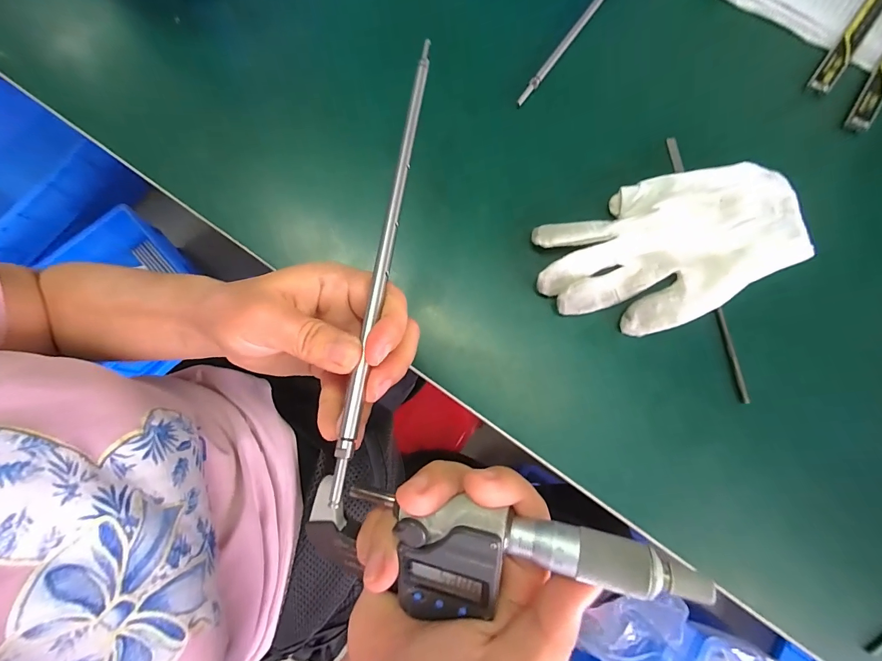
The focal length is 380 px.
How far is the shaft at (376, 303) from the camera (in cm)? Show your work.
Opposite edges: (426, 41), (332, 509)
True size ≈ 25.2 cm
Size in pixels = √((426 − 332)² + (509 − 41)²) = 477 px
Distance = focal length × true size / size in pixels = 380 × 25.2 / 477 = 20.1 cm
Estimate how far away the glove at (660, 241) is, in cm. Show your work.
Opposite edges: (536, 289), (799, 205)
True size ≈ 19.1 cm
Size in pixels = √((799 − 536)² + (289 − 205)²) = 276 px
Distance = focal length × true size / size in pixels = 380 × 19.1 / 276 = 26.3 cm
